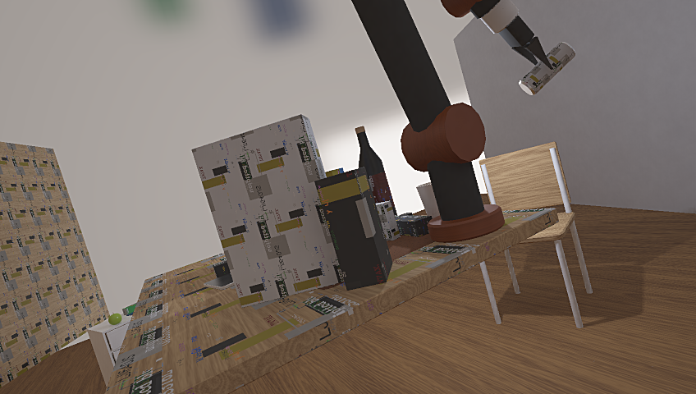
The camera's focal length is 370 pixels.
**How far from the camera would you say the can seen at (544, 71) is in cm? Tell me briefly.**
Roughly 92.3 cm from the viewpoint.

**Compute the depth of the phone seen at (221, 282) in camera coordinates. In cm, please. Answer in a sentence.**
It's roughly 89.6 cm from the lens.

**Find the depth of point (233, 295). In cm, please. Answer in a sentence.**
Point (233, 295) sits about 76.0 cm away.

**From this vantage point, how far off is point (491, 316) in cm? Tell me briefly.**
About 207.3 cm.

